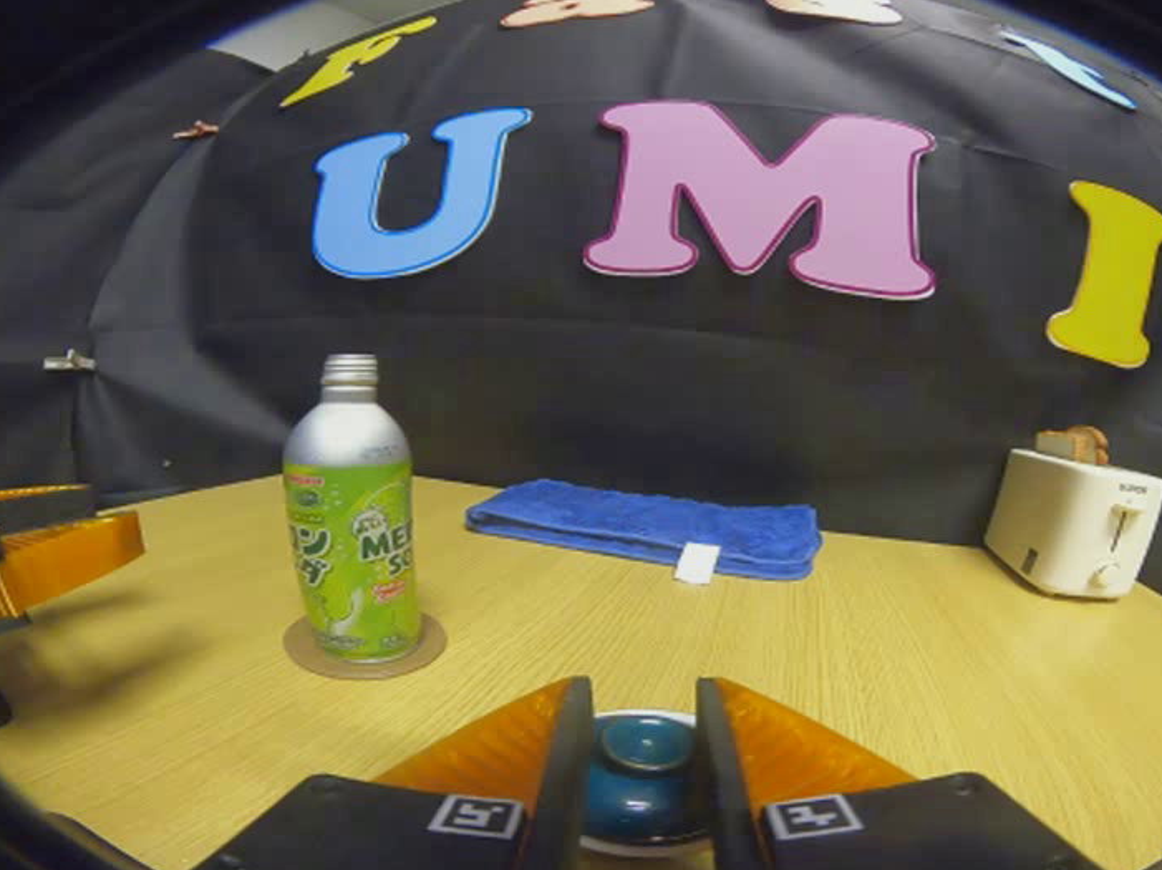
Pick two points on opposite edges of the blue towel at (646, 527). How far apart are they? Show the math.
Actual size ≈ 36.8 cm
Endpoints: (468, 510), (819, 545)
Apparent size = √((819 - 468)² + (545 - 510)²) = 353 px
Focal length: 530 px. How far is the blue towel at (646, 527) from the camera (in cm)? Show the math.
Distance = focal length · actual size / apparent size = 530 · 36.8 / 353 = 55.3 cm
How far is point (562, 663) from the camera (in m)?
0.286
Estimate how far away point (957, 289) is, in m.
0.467
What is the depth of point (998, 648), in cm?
31.9
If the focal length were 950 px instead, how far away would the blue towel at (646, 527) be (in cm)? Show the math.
Distance = focal length · actual size / apparent size = 950 · 36.8 / 353 = 99.0 cm
